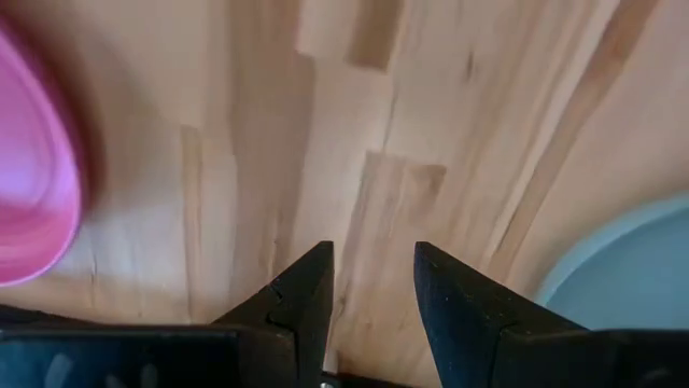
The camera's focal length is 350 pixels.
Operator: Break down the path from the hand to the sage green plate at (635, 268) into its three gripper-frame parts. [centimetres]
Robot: 16.3 to the right, 5.6 down, 8.4 forward
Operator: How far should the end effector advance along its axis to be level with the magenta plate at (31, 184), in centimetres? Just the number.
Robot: 9.6
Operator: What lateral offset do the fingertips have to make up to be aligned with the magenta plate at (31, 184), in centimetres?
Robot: 19.6 to the left
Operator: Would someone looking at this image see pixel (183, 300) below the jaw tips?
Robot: yes
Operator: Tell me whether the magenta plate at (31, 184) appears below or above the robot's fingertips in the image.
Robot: above
